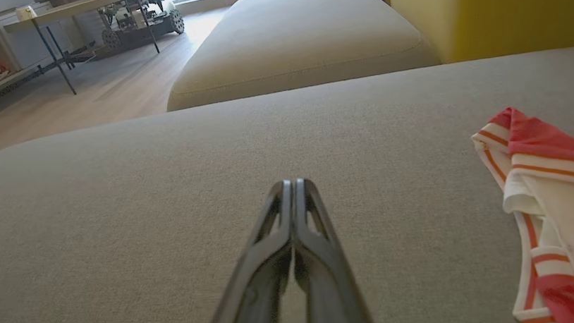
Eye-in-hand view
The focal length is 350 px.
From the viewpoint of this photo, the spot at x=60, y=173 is 399 mm away.
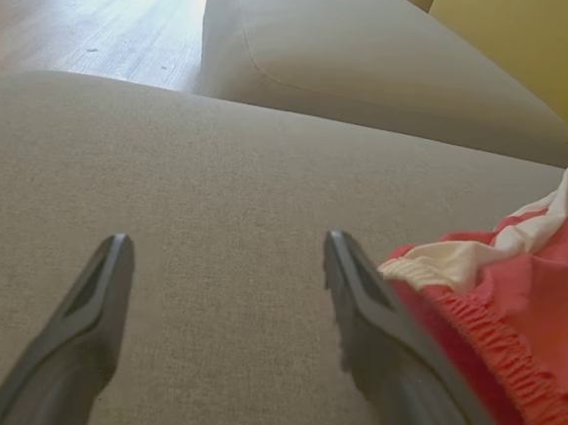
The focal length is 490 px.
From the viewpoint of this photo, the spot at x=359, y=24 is 896 mm away.
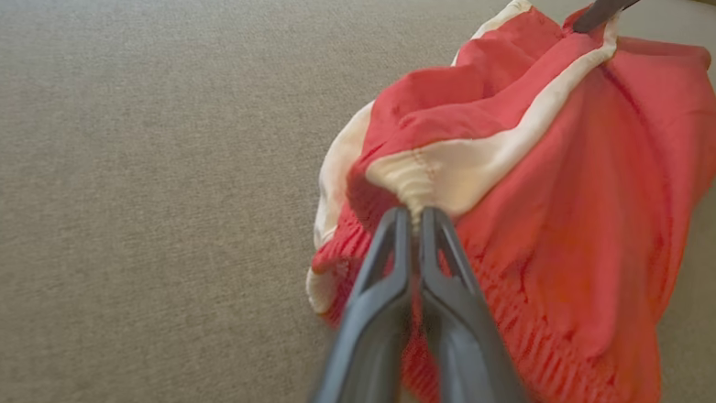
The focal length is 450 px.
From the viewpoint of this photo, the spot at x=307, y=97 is 229 mm away.
